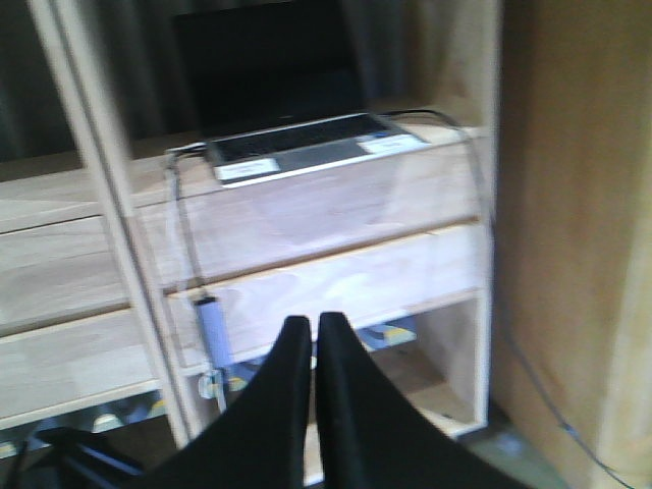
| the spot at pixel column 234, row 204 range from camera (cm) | 74.4 |
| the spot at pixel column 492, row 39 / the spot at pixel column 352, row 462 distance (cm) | 80.5 |
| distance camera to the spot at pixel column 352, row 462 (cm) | 6.4 |
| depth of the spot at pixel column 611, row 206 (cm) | 78.9 |
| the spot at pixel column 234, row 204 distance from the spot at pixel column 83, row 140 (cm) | 21.6 |
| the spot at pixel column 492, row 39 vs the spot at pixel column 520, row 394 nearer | spot at pixel column 492, row 39 |
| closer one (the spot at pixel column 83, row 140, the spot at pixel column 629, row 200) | spot at pixel column 83, row 140 |
